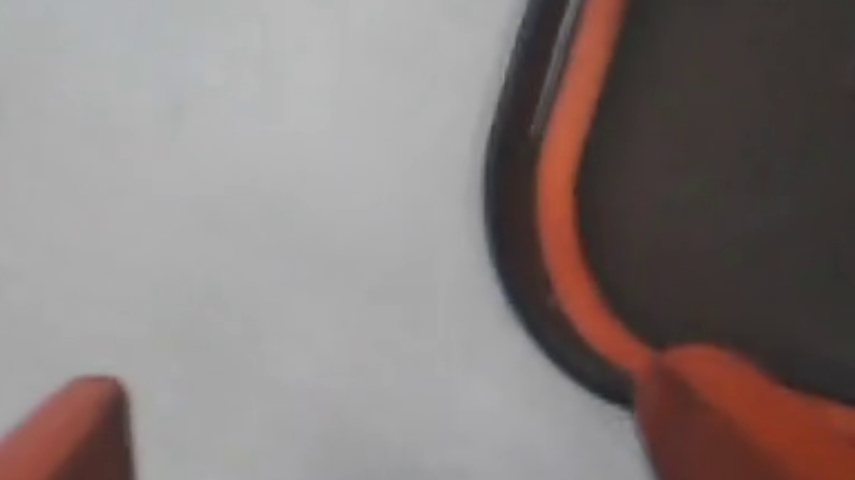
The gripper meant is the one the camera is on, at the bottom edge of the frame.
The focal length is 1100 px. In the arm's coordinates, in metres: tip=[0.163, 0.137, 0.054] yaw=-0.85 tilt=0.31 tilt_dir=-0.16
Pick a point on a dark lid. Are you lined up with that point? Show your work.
Dark lid: at (807, 175)
Spot straight below the gripper: (308, 287)
Gap right in the picture ≈ 0.092 m
Gap up in the picture ≈ 0.017 m
Picture right, in the arm's axes = (cos(yaw), sin(yaw)) = (cos(-0.85), sin(-0.85)) = (0.660, -0.751)
Picture up, in the arm's axes = (-sin(yaw), cos(yaw)) = (0.751, 0.660)
Move = gap right × picture right + gap up × picture up = 0.092 × (0.660, -0.751) + 0.017 × (0.751, 0.660) = (0.073, -0.058) m
New position = tip + move = (0.163, 0.137) + (0.073, -0.058) = (0.236, 0.079) m
Distance to move = √(0.073² + (-0.058)²) = 0.093 m
Lined up (within 0.02 m)? 0.093 ≥ 0.02, so no
